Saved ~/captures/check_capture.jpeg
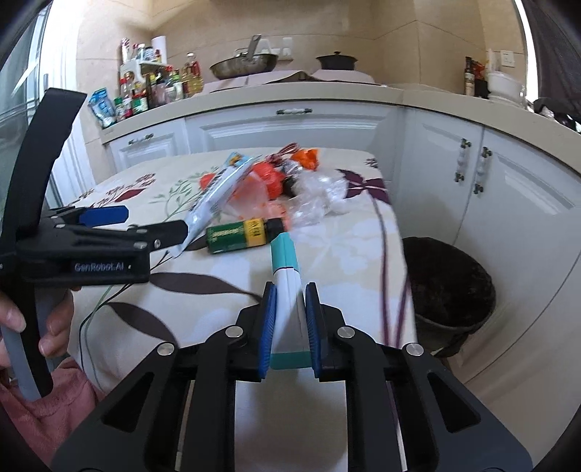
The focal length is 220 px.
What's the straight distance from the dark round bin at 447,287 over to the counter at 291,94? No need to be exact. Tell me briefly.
I get 73 cm.
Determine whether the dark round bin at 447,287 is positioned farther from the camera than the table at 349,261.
yes
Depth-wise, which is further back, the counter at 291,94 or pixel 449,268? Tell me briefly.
The counter at 291,94 is more distant.
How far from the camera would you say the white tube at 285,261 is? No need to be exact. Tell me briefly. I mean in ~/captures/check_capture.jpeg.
About 14 cm.
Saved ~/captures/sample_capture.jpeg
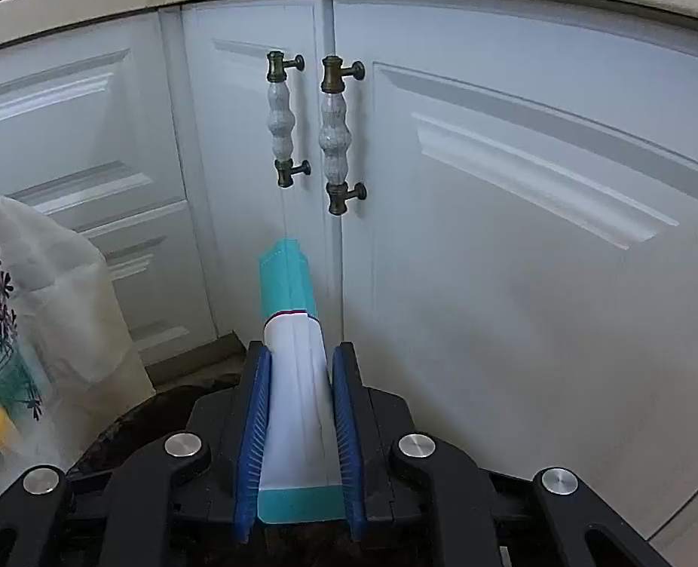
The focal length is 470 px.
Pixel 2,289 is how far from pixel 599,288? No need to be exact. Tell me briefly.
They're about 39 cm apart.
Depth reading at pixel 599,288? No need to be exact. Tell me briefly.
About 20 cm from the camera.
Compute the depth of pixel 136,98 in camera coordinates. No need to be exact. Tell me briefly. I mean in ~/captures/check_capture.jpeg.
Roughly 62 cm.
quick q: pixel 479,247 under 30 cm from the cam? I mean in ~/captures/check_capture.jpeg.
no
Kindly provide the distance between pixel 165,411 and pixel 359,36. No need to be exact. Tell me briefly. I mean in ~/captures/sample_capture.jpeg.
roughly 33 cm
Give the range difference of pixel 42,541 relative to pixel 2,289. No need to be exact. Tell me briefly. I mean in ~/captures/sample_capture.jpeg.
-23 cm.
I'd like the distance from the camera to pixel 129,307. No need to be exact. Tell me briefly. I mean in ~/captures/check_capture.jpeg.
It's 14 cm away.
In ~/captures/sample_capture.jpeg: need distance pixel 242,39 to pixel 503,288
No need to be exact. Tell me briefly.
I'd say 36 cm.
